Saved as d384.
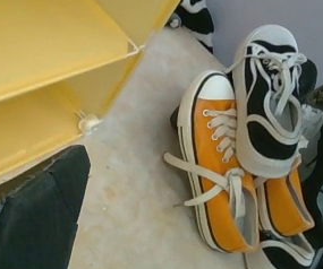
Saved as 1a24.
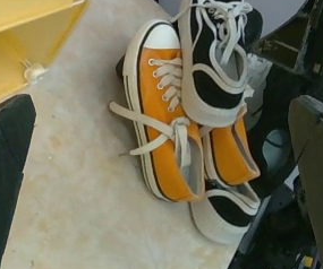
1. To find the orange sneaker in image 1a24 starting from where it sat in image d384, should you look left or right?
left
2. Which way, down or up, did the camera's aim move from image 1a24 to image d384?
up
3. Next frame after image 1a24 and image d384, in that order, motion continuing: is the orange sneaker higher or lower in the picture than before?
lower
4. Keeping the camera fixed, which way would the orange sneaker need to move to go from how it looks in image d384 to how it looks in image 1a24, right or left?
left
